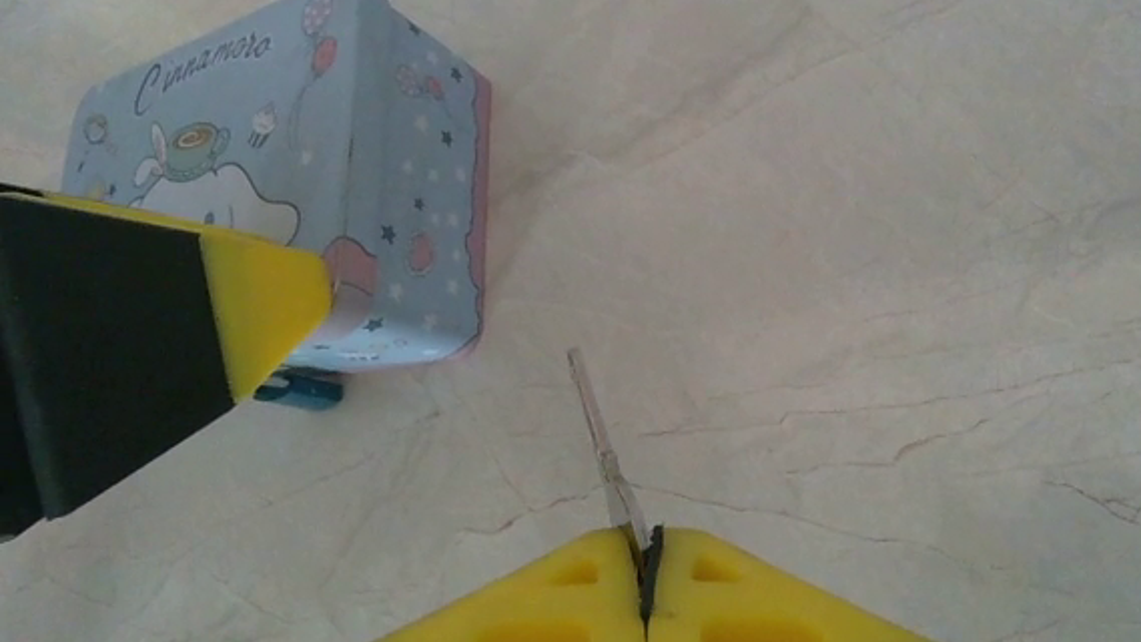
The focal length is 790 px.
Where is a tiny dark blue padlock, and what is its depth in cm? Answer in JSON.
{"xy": [301, 390], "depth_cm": 31.4}
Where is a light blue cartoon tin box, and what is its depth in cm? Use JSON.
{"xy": [281, 157], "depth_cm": 26.6}
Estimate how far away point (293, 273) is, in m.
0.175
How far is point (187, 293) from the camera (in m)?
0.152
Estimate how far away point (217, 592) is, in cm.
33.7
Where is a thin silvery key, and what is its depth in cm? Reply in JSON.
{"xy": [602, 448], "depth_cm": 26.6}
